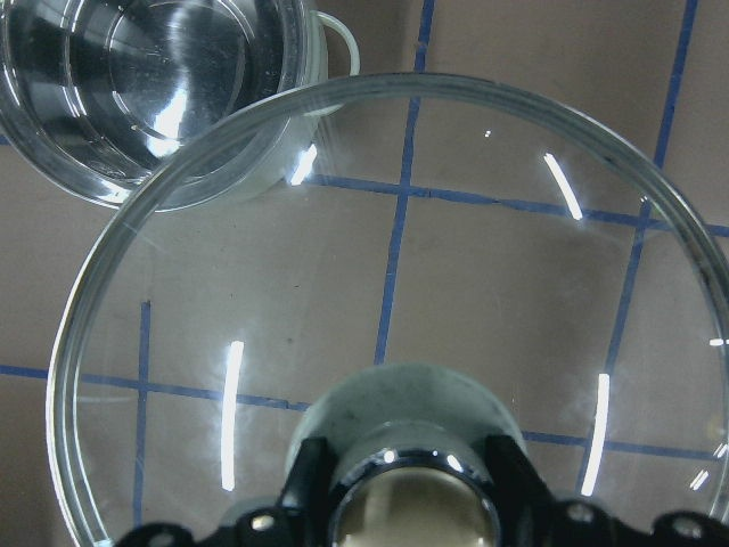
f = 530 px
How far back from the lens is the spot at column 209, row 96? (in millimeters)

465 millimeters

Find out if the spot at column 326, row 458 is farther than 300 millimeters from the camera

No

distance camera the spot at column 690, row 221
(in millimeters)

176 millimeters

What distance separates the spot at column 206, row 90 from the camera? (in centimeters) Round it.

46 centimeters

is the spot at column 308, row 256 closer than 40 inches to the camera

Yes

